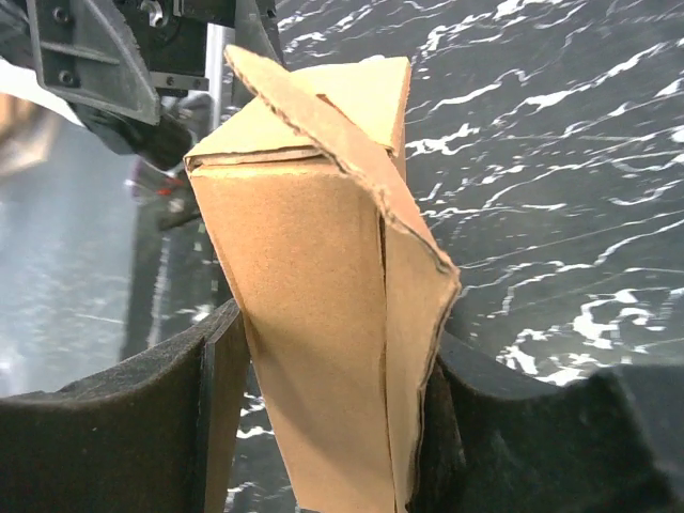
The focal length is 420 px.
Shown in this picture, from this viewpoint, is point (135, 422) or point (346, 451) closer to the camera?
point (135, 422)

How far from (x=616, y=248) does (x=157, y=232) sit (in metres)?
0.470

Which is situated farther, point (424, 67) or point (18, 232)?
point (18, 232)

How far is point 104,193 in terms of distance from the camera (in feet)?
1.975

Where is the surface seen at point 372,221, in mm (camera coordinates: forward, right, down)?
(97, 7, -9)

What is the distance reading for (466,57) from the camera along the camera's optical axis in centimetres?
39.9

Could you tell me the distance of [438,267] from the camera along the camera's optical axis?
2.93 inches

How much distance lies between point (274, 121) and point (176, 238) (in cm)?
41.7

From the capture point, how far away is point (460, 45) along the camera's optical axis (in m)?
0.408

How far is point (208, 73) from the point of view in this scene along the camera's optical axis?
0.597 meters

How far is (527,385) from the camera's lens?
0.075 m

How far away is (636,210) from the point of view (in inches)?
11.19

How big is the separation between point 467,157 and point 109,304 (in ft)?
1.422

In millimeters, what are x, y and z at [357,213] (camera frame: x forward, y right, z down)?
(97, 3, -11)

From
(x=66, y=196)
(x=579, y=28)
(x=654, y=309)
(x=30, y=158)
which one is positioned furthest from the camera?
(x=30, y=158)

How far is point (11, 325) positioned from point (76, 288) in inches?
5.44

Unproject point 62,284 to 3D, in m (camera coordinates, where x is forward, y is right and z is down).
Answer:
(0.564, -0.380, 0.033)

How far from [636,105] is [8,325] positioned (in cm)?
77.7

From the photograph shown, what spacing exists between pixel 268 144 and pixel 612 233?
10.85 inches

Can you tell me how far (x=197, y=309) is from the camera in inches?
17.04

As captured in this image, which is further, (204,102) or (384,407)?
(204,102)

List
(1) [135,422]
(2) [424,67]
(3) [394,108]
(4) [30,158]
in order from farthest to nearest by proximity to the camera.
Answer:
(4) [30,158] → (2) [424,67] → (3) [394,108] → (1) [135,422]

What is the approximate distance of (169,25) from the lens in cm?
26.9
